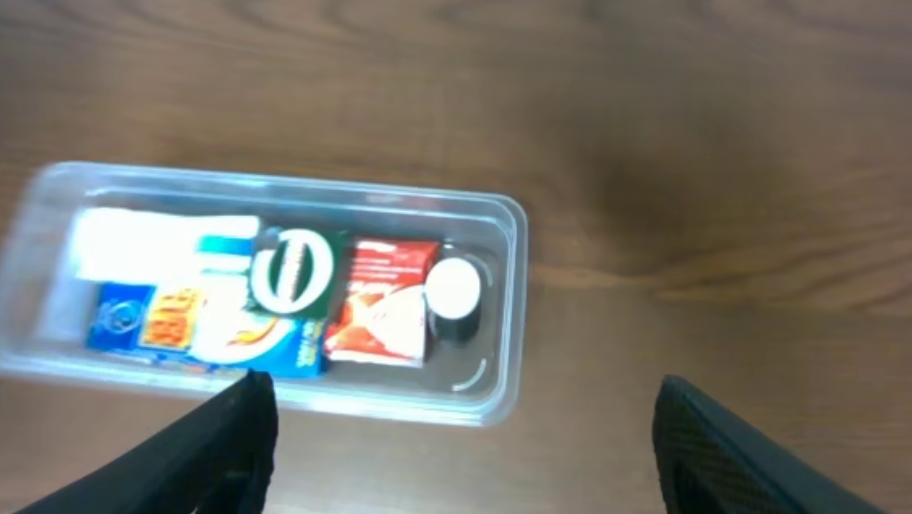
Give the lateral move that would center the gripper on the white cap.

left 0.3 inches

In the direction the fingers point, how far is the white cap ahead of the jaws?

~7.0 inches

